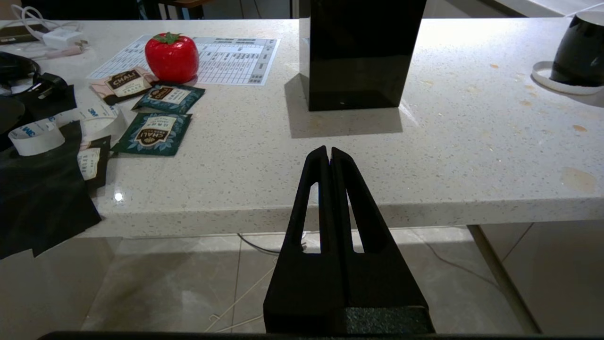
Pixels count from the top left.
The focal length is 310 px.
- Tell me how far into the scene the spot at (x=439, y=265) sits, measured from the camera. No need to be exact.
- The camera is separated from the spot at (x=439, y=265) by 115cm.
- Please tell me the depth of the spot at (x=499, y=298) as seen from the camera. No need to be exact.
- In this image, the depth of the spot at (x=499, y=298) is roughly 106cm.
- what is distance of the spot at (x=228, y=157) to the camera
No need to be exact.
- The estimated depth of the spot at (x=228, y=157) from the camera is 37cm.
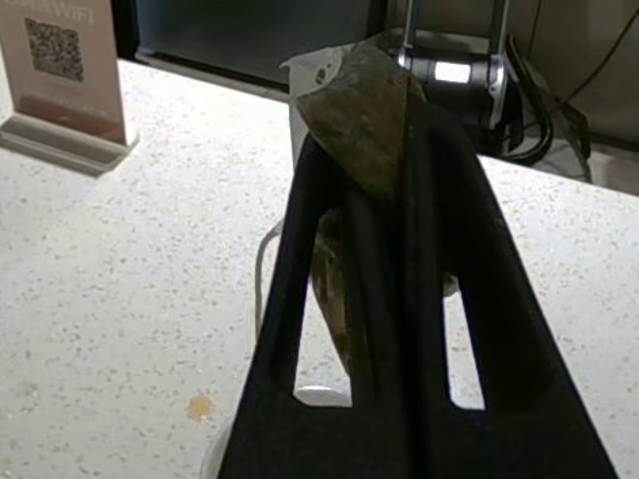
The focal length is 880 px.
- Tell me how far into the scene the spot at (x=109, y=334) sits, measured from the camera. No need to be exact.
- The camera is separated from the spot at (x=109, y=334) by 52cm.
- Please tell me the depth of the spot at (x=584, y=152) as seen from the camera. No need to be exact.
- In this image, the depth of the spot at (x=584, y=152) is roughly 172cm.
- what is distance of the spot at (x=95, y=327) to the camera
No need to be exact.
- The estimated depth of the spot at (x=95, y=327) from the camera is 52cm.
